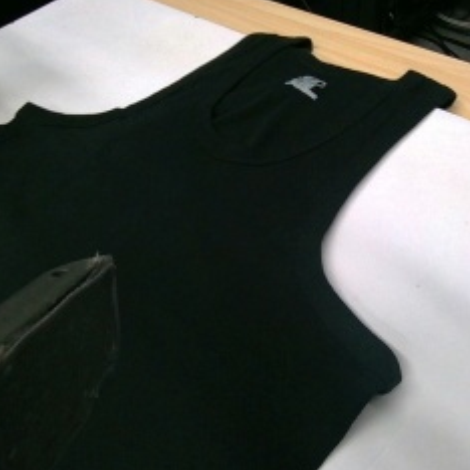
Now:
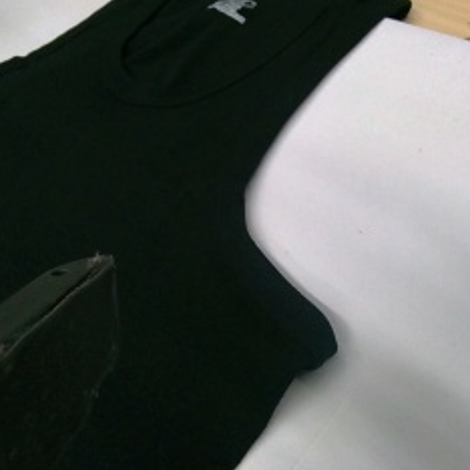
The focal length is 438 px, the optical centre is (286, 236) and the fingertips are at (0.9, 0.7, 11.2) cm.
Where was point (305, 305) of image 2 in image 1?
[375, 341]
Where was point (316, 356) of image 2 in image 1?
[387, 383]
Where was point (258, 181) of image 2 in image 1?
[332, 236]
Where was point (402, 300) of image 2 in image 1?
[454, 344]
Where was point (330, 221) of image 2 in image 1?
[393, 275]
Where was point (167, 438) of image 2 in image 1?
[260, 442]
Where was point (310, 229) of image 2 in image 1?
[377, 280]
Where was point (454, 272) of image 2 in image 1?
out of view
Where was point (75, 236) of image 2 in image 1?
[175, 266]
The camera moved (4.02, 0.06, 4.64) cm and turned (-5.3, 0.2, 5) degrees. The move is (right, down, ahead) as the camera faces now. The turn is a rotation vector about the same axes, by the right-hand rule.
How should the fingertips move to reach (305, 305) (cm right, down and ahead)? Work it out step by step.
In image 1: (375, 341)
Lens distortion: small
With the camera's turn undone = (375, 341) rotated by (5.3, -0.2, -5) degrees = (379, 291)
Disparity in x = 379 - 305 = 74 px
Pixels from centre = 379 - 286 = 93 px
Depth = (focal length * move right - pixels from centre * move ahead) / disparity = (438 * 4.02 - 93 * 4.64) / 74 = (1760.76 - 431.52) / 74 = 1329.24 / 74 = 18.0 cm
Right of the camera = (x - centre x) * depth / focal length = (305 - 286) * 18.0 / 438 = 0.8 cm
Down from the camera = (y - centre y) * depth / focal length = (305 - 236) * 18.0 / 438 = 2.8 cm
Offset = (right, down, depth) - fingertips = (0.8, 2.8, 18.0) - (0.9, 0.7, 11.2) = (-0.1, 2.1, 6.8) cm
Would the fingertips close on that exact spot? no
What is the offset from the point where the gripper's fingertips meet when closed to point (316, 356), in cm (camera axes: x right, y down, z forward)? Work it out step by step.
In image 1: (387, 383)
Lens distortion: small
With the camera's turn undone = (387, 383) rotated by (5.3, -0.2, -5) degrees = (393, 330)
Disparity in x = 393 - 316 = 77 px
Pixels from centre = 393 - 286 = 107 px
Depth = (focal length * move right - pixels from centre * move ahead) / disparity = (438 * 4.02 - 107 * 4.64) / 77 = (1760.76 - 496.48) / 77 = 1264.28 / 77 = 16.4 cm
Right of the camera = (x - centre x) * depth / focal length = (316 - 286) * 16.4 / 438 = 1.1 cm
Down from the camera = (y - centre y) * depth / focal length = (356 - 236) * 16.4 / 438 = 4.5 cm
Offset = (right, down, depth) - fingertips = (1.1, 4.5, 16.4) - (0.9, 0.7, 11.2) = (0.2, 3.8, 5.2) cm
Would the fingertips close on that exact spot? no
